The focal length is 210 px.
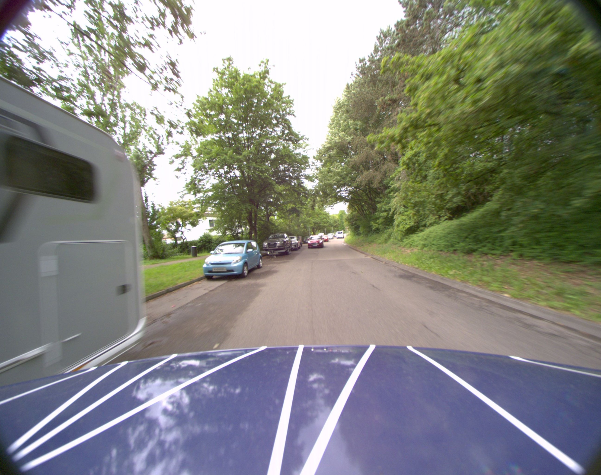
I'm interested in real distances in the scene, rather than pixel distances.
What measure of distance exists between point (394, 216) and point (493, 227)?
9.63m

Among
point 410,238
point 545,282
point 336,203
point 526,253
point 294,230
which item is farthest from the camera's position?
point 294,230

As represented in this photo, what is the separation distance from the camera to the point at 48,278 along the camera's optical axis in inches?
69.3

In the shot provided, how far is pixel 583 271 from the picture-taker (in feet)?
13.8

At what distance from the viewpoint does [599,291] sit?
3.85 metres

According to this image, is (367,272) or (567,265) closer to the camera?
(567,265)

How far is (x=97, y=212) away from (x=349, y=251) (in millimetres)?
18232

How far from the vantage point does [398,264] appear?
9.86 metres

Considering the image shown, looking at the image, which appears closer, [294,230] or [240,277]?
[240,277]

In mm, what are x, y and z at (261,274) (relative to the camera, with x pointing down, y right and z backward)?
(1619, -1853, -9796)

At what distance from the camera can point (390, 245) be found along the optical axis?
49.7 ft

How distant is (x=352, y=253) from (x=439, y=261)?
924cm

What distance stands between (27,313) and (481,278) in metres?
8.11

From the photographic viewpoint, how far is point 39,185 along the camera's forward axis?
180cm

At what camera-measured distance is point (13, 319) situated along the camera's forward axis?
154cm

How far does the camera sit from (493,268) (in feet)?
19.5

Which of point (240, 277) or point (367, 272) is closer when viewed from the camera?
point (240, 277)

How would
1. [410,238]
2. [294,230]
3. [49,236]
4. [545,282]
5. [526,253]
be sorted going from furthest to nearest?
1. [294,230]
2. [410,238]
3. [526,253]
4. [545,282]
5. [49,236]

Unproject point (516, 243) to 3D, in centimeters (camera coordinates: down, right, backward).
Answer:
(8, 513, -506)

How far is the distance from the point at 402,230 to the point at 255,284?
909cm

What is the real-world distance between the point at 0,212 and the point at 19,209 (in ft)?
0.45

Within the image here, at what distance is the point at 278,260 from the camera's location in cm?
1519

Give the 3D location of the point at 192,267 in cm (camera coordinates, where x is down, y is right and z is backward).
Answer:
(156, -611, -1184)
